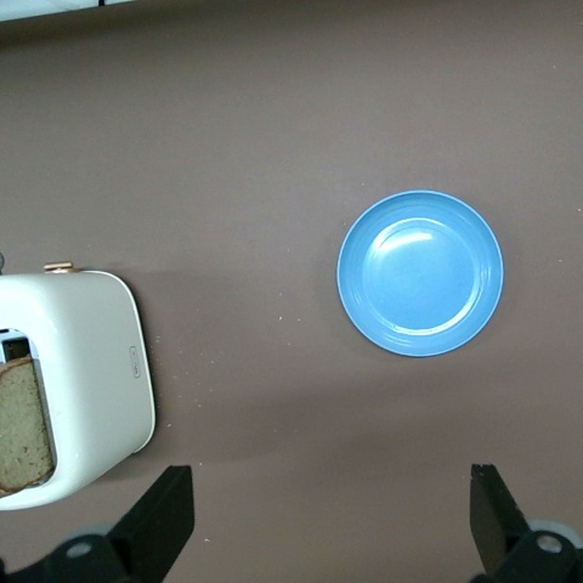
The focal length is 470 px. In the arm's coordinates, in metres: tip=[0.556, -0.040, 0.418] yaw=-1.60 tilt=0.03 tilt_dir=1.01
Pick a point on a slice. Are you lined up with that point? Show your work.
Slice: pixel (12, 458)
Spot straight below the gripper: (364, 323)
Error right in the picture ~ -0.298 m
Error up in the picture ~ -0.089 m
Picture right, in the arm's axes = (cos(yaw), sin(yaw)) = (cos(-1.60), sin(-1.60)) = (-0.029, -1.000)
Picture up, in the arm's axes = (-sin(yaw), cos(yaw)) = (1.000, -0.029)
Move = error right * picture right + error up * picture up = -0.298 * (-0.029, -1.000) + (-0.089) * (1.000, -0.029) = (-0.080, 0.301) m
Goal = tip + move = (0.556, -0.040) + (-0.080, 0.301) = (0.476, 0.261) m
Distance to move = sqrt((-0.080)**2 + 0.301**2) = 0.311 m
Lined up (within 0.02 m)? 0.311 >= 0.02, so no
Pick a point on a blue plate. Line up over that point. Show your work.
Blue plate: pixel (420, 260)
Spot straight below the gripper: (364, 323)
Error right in the picture ~ 0.070 m
Error up in the picture ~ 0.074 m
Picture right, in the arm's axes = (cos(yaw), sin(yaw)) = (cos(-1.60), sin(-1.60)) = (-0.029, -1.000)
Picture up, in the arm's axes = (-sin(yaw), cos(yaw)) = (1.000, -0.029)
Move = error right * picture right + error up * picture up = 0.070 * (-0.029, -1.000) + 0.074 * (1.000, -0.029) = (0.072, -0.072) m
Goal = tip + move = (0.556, -0.040) + (0.072, -0.072) = (0.628, -0.112) m
Distance to move = sqrt(0.072**2 + (-0.072)**2) = 0.102 m
Already lined up (within 0.02 m)? 0.102 >= 0.02, so no
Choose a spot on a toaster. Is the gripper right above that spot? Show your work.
Toaster: pixel (69, 316)
Spot straight below the gripper: (364, 323)
Error right in the picture ~ -0.286 m
Error up in the picture ~ 0.025 m
Picture right, in the arm's axes = (cos(yaw), sin(yaw)) = (cos(-1.60), sin(-1.60)) = (-0.029, -1.000)
Picture up, in the arm's axes = (-sin(yaw), cos(yaw)) = (1.000, -0.029)
Move = error right * picture right + error up * picture up = -0.286 * (-0.029, -1.000) + 0.025 * (1.000, -0.029) = (0.033, 0.285) m
Goal = tip + move = (0.556, -0.040) + (0.033, 0.285) = (0.589, 0.245) m
Distance to move = sqrt(0.033**2 + 0.285**2) = 0.287 m
Lined up (within 0.02 m)? 0.287 >= 0.02, so no
